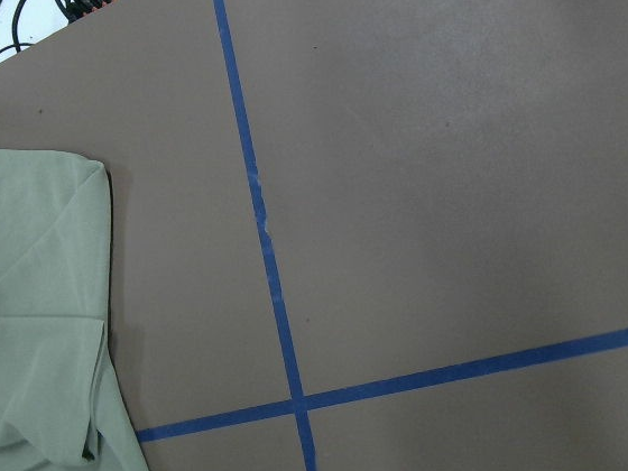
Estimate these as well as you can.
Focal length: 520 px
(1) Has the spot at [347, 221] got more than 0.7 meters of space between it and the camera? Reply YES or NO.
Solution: NO
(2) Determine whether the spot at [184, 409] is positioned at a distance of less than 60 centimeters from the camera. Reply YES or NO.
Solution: YES
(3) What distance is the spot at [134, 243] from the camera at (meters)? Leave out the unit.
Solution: 0.452
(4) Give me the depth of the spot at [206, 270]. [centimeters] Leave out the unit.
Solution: 42.1
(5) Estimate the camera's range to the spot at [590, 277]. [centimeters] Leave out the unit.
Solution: 32.2
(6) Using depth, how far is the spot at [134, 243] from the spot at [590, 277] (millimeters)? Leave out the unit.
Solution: 353
